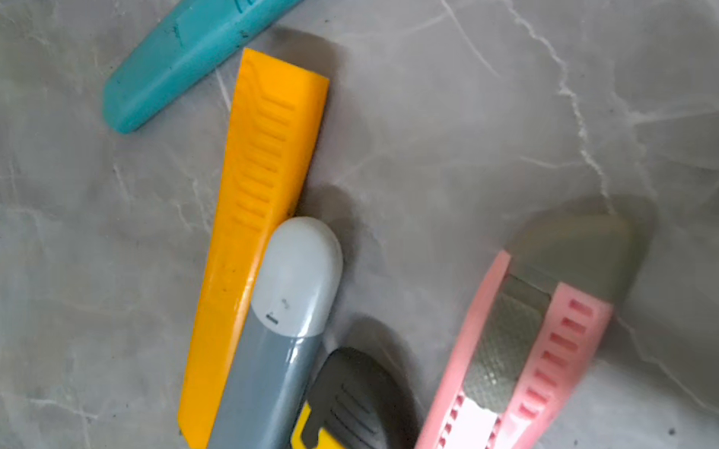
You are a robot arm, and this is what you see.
Relative to the camera, point <115, 336> sits at a depth of 24 centimetres.
The distance from point <359, 400> to point <57, 428> is 18 centimetres.
From where the picture was taken, point <359, 400> is about 16 centimetres away.
Along the camera's viewing axis, point <589, 48> is 14 centimetres out.
